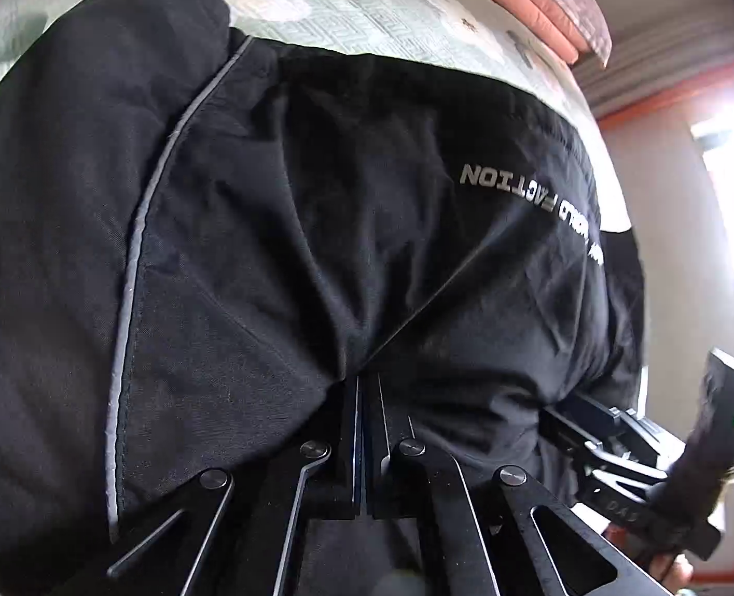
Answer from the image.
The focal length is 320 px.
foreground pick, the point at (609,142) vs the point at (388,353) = the point at (388,353)
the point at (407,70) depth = 13.8 centimeters
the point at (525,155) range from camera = 13.3 centimeters
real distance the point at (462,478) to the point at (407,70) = 18.0 centimeters
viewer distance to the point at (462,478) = 6.2 centimeters
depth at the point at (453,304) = 12.8 centimeters
